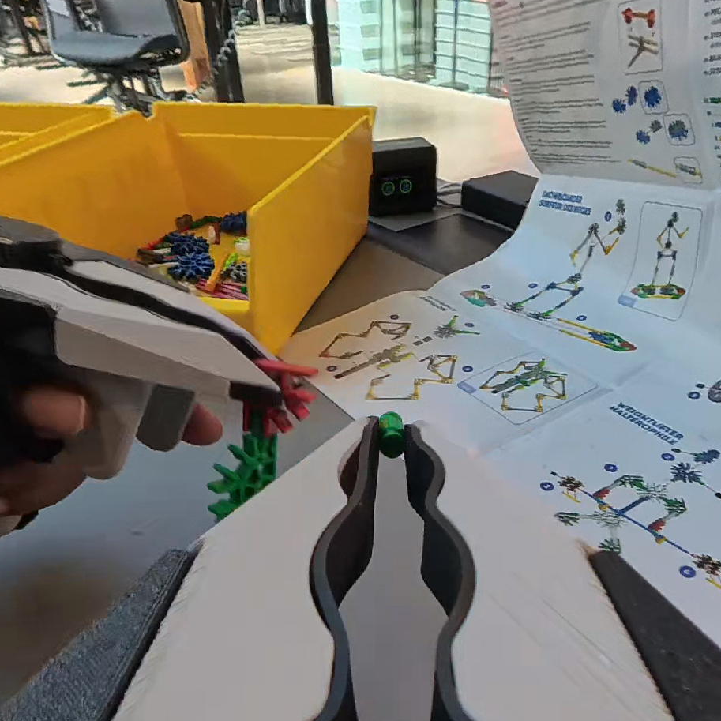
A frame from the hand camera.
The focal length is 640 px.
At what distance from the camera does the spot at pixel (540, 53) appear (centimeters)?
About 46.5 cm

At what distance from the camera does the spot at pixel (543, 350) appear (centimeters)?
About 42.8 cm

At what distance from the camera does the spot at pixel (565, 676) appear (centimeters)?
About 6.9 cm

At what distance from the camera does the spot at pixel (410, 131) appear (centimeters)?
About 433.9 cm

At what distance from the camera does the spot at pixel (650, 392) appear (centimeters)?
About 37.8 cm

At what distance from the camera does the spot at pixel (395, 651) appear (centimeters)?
About 23.1 cm

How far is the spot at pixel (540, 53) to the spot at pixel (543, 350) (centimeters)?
About 19.4 cm

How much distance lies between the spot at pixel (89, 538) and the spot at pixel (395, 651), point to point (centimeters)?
About 16.1 cm

